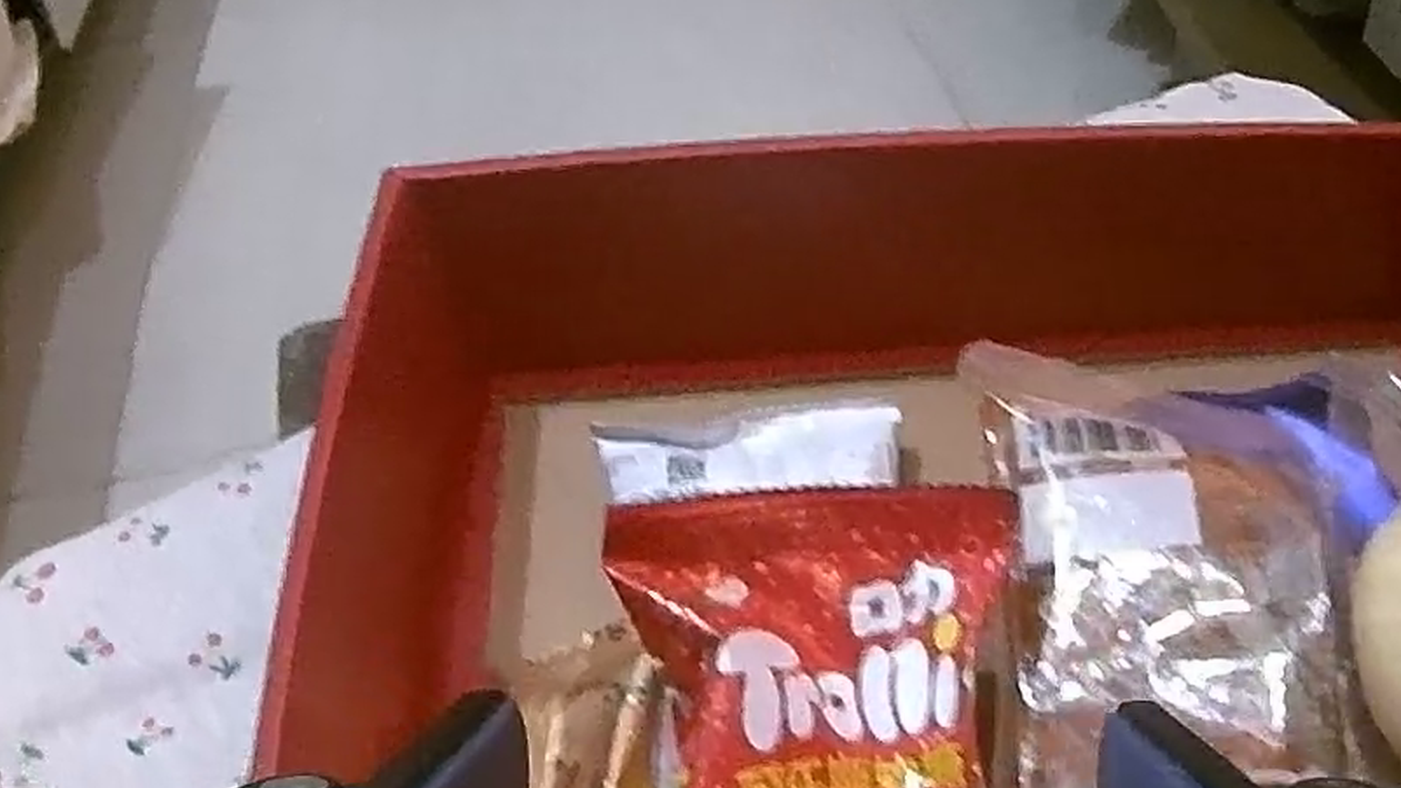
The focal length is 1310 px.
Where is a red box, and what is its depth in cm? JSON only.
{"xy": [931, 235], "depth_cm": 31.5}
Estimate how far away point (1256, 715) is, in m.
0.236
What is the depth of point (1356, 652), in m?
0.239
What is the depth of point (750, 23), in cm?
102.8
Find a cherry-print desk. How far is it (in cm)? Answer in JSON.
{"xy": [6, 671], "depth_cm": 26.8}
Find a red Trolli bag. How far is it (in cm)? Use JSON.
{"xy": [827, 689], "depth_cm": 23.9}
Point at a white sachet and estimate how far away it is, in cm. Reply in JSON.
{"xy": [748, 453], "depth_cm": 29.5}
